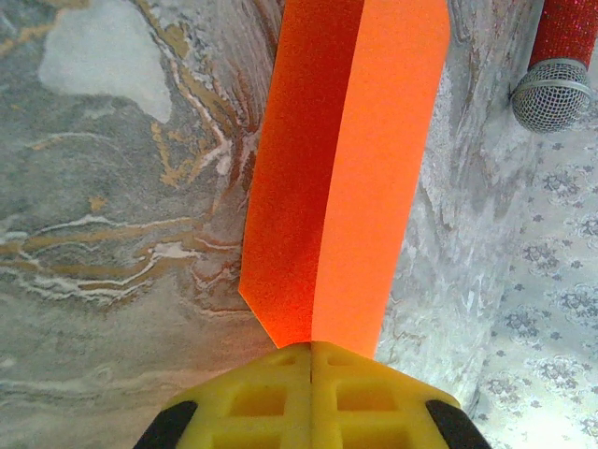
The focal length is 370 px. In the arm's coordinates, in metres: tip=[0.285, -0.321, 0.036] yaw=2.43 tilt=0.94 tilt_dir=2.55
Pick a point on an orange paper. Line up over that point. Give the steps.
Orange paper: at (346, 168)
Spot straight below the gripper: (252, 334)
Gap right in the image ≈ 0.034 m
Gap up in the image ≈ 0.043 m
Image right, in the arm's axes = (cos(yaw), sin(yaw)) = (cos(2.43), sin(2.43)) = (-0.757, 0.653)
Image up, in the arm's axes = (-sin(yaw), cos(yaw)) = (-0.653, -0.757)
Move = gap right × image right + gap up × image up = 0.034 × (-0.757, 0.653) + 0.043 × (-0.653, -0.757) = (-0.054, -0.010) m
Target = tip + move = (0.285, -0.321) + (-0.054, -0.010) = (0.231, -0.331) m
Distance to move = √((-0.054)² + (-0.010)²) = 0.055 m
Lined up already (within 0.02 m)? 0.055 ≥ 0.02, so no
